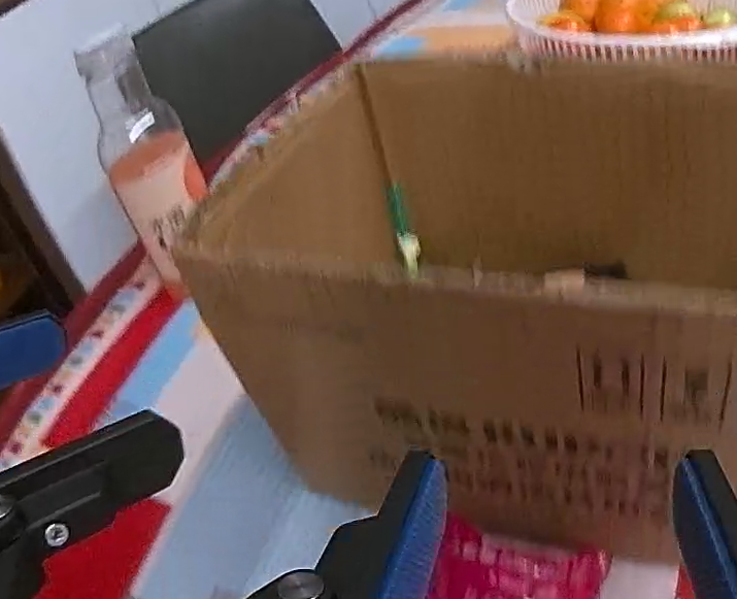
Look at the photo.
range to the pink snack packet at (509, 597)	21.3 cm
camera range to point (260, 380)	23.7 cm
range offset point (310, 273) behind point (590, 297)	3.9 cm
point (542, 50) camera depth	49.7 cm
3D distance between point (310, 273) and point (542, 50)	41.3 cm
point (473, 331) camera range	16.0 cm
